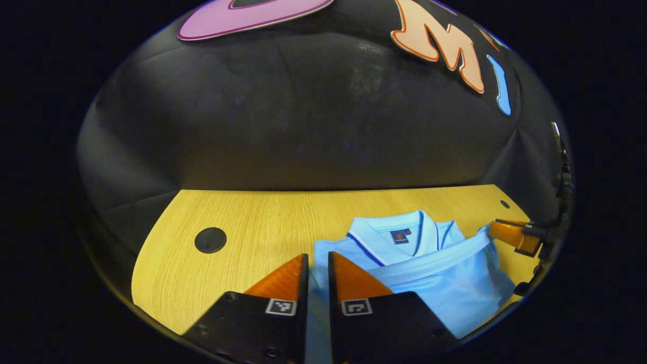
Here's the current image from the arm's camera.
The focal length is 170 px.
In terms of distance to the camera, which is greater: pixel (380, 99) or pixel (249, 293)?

Pixel (380, 99), by depth.

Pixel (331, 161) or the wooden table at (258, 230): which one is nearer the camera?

It's the wooden table at (258, 230).

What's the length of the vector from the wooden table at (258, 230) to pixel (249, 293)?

About 5.9 inches.

